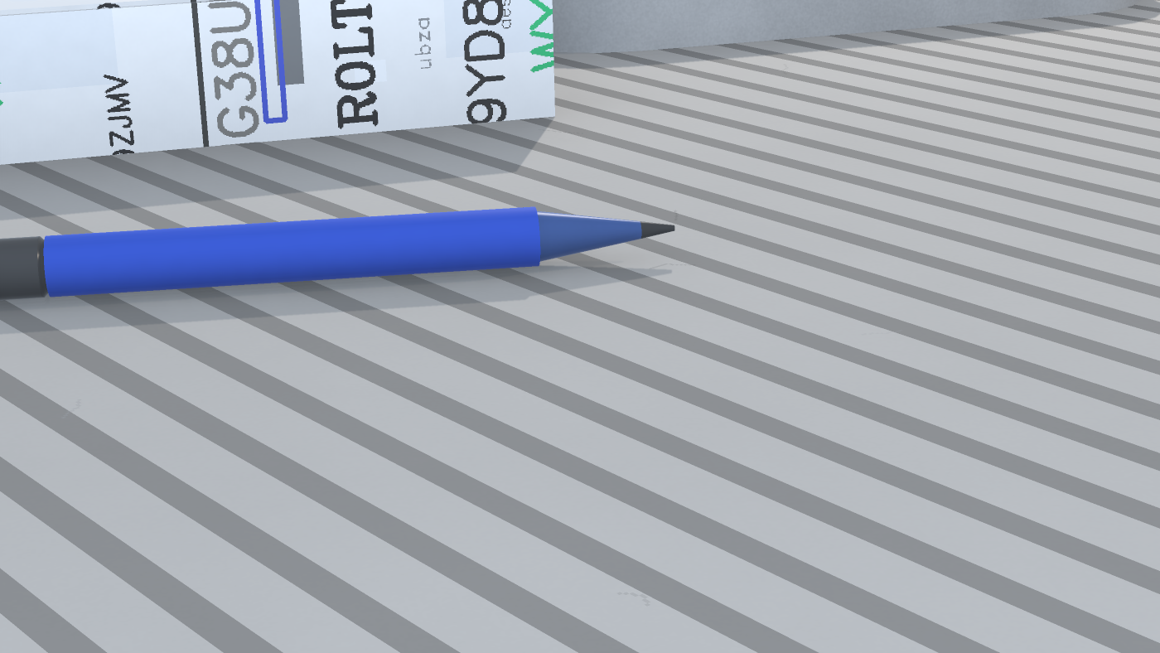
Can you estimate how far the pen at (302, 250) is from the spot at pixel (513, 2)?
12 centimeters.
What is the distance between the camera and the pen at (302, 250)?
33 centimeters.
How much distance separates the camera from the spot at pixel (65, 126)?
41 centimeters.
Say how far the spot at pixel (1051, 535) is from the spot at pixel (777, 17).
29 centimeters.
is the spot at pixel (777, 17) nearer to camera compared to the spot at pixel (1051, 535)
No.
Camera-to-spot at pixel (513, 2) range?
43 centimeters.
what is distance of the spot at pixel (556, 45) to the camera
50 centimeters.
The spot at pixel (65, 126) is how far from the spot at pixel (556, 45)?
14 centimeters.
